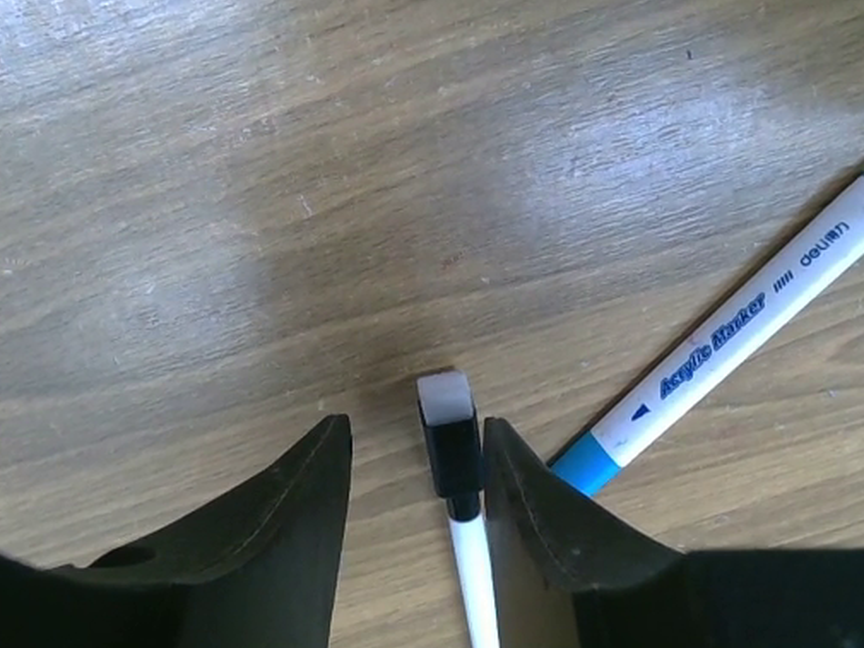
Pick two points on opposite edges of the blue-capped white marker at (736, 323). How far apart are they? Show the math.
True size: about 1.3 cm
Edge pixels: (721, 305), (758, 347)
Size in the image = sqrt((758 - 721)^2 + (347 - 305)^2) = 56 px
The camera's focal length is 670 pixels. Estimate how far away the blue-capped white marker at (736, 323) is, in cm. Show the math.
Depth = focal length * true size / size in the image = 670 * 1.3 / 56 = 15.6 cm
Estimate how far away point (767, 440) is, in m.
0.19
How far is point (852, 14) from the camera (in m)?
0.13
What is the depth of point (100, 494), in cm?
16.5
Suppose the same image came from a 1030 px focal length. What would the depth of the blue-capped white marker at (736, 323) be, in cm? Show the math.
Depth = focal length * true size / size in the image = 1030 * 1.3 / 56 = 23.9 cm
